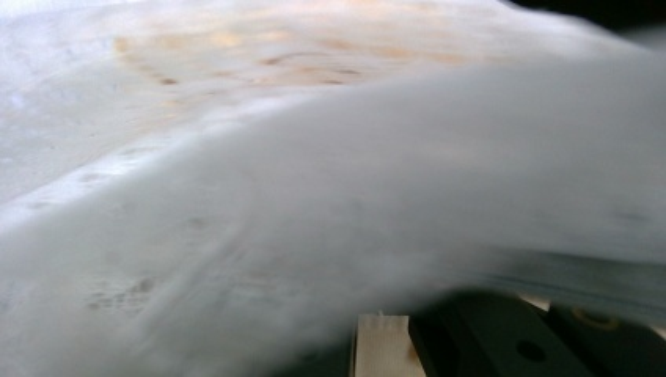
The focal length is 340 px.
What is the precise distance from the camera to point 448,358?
64 mm

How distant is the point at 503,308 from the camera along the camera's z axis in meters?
0.053

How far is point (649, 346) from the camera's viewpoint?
0.158 feet
